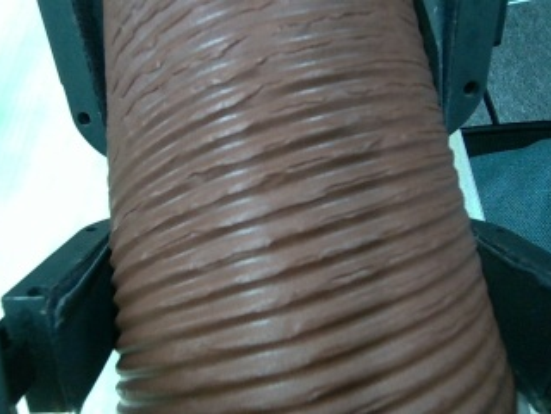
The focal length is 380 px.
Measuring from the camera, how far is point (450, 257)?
0.06 metres

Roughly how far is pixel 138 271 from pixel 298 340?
28 mm

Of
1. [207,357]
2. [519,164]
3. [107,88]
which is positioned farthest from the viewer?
[519,164]

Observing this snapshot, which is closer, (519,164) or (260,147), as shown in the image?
(260,147)

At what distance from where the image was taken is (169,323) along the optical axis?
0.05 metres

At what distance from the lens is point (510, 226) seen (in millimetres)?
243

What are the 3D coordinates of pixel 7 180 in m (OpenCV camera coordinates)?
(-0.190, -0.019, 0.254)

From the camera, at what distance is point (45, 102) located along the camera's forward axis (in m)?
0.28

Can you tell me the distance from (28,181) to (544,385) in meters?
0.29

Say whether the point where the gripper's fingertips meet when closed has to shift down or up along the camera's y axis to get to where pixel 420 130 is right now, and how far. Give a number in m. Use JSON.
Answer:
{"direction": "up", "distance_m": 0.021}

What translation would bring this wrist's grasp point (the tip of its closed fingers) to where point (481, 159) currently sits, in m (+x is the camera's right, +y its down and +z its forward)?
(0.150, -0.043, 0.173)

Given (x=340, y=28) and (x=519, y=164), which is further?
(x=519, y=164)

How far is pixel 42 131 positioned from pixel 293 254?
0.940ft

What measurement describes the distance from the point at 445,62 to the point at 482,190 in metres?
0.21

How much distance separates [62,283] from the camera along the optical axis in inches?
2.53

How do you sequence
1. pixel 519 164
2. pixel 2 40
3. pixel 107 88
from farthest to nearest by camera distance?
pixel 2 40, pixel 519 164, pixel 107 88

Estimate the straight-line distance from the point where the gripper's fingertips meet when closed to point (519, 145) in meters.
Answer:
0.31

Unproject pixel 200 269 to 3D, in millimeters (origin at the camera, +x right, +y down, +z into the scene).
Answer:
(-11, 9, 52)

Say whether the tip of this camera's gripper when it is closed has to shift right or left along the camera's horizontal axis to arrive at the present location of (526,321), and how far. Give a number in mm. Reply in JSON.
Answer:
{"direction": "right", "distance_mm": 39}

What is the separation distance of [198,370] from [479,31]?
0.08 metres

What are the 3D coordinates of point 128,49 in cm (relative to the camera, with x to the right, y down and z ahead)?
(-2.6, -2.8, 6.5)

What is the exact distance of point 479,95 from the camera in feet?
0.27

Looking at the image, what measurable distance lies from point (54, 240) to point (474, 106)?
9.20 inches

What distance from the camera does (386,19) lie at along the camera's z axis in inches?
2.58

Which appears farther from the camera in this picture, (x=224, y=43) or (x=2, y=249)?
(x=2, y=249)

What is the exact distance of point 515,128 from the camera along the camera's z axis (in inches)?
13.41

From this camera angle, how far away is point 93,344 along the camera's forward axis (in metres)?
0.07
